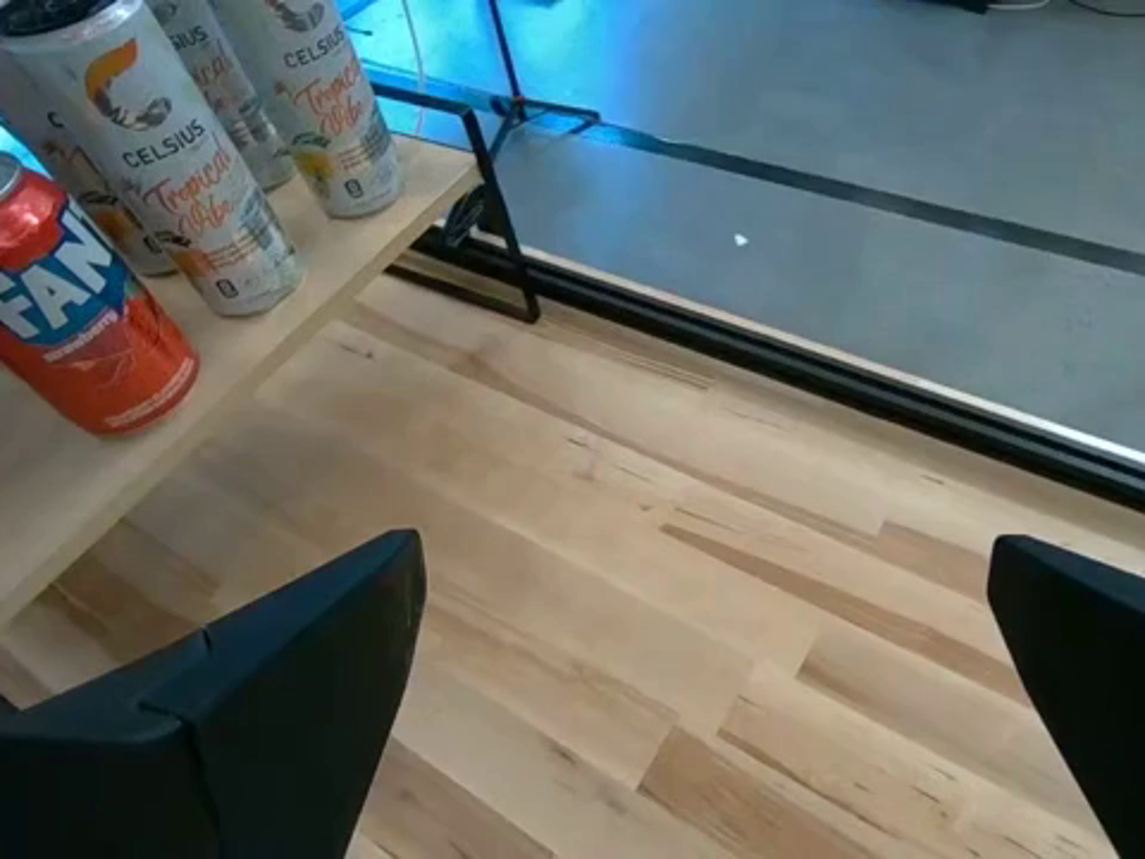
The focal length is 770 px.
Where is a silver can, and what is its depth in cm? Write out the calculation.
Position in the image: (349, 144)
Edges: (272, 119), (361, 72)
Apparent size = √((361 − 272)² + (119 − 72)²) = 101 px
True size ≈ 5.4 cm
Distance from the camera = focal length × true size ÷ apparent size = 770 × 5.4 ÷ 101 = 41.2 cm
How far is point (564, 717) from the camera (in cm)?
41.6
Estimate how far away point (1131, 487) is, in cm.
44.5
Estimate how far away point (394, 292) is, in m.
0.650
